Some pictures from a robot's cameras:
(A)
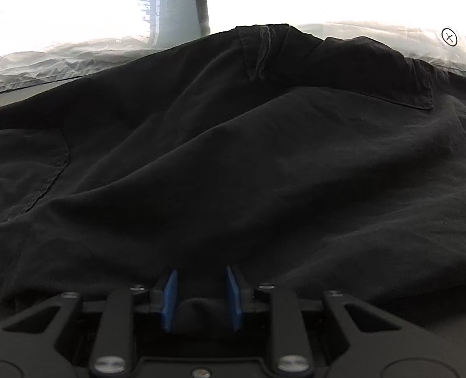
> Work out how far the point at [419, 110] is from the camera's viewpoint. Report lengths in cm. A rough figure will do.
25 cm.
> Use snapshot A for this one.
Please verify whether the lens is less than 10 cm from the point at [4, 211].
No.
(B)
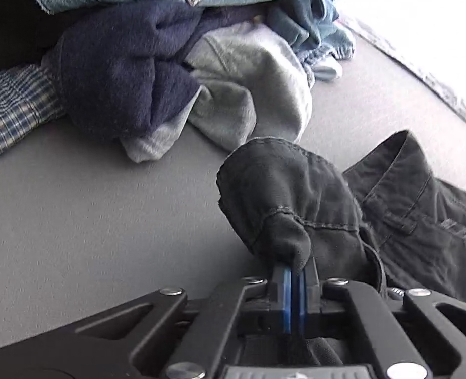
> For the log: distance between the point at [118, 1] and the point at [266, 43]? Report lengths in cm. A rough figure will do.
14 cm.
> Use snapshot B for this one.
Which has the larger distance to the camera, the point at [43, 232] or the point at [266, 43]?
The point at [266, 43].
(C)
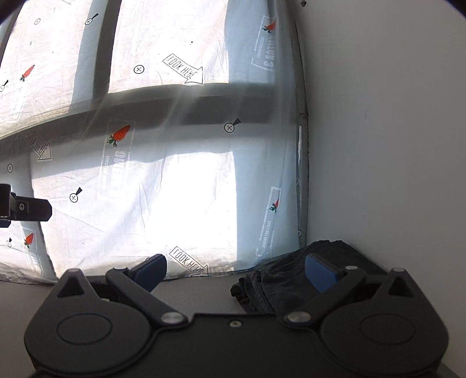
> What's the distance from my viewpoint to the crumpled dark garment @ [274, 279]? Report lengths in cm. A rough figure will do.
46 cm.
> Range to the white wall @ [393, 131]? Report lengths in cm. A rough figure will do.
33 cm.
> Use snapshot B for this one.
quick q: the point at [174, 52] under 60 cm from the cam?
Yes.
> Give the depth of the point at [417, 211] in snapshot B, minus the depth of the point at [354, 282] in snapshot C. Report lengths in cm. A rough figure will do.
23 cm.
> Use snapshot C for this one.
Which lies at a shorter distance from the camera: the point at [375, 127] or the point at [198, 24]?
The point at [375, 127].
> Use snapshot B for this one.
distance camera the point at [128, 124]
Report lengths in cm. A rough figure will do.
27 cm.
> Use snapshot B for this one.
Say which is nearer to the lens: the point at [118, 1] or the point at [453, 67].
The point at [118, 1].
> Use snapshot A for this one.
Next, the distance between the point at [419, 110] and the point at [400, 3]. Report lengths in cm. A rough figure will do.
20 cm.
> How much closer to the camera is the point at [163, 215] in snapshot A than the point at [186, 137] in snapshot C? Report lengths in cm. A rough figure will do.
39 cm.
